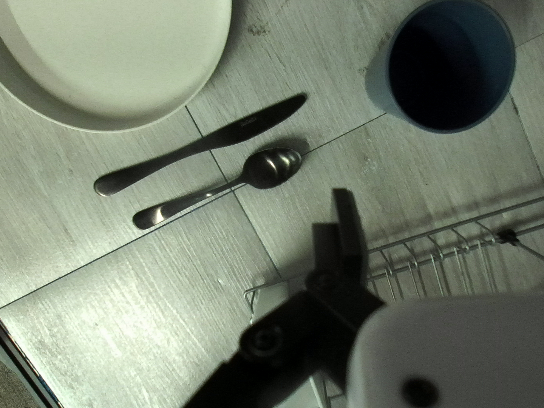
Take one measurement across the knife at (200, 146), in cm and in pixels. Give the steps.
True span ~ 23.7 cm
Edges: (95, 190), (302, 104)
Span in pixels = sqrt((302 - 95)**2 + (190 - 104)**2) = 224 px
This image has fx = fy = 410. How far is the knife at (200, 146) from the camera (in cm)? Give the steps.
Depth = focal length * true span / span in pixels = 410 * 23.7 / 224 = 43.4 cm
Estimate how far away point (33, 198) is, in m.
0.435
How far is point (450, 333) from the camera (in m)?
0.076
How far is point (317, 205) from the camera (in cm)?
44.4
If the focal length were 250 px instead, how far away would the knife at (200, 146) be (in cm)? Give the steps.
Depth = focal length * true span / span in pixels = 250 * 23.7 / 224 = 26.5 cm
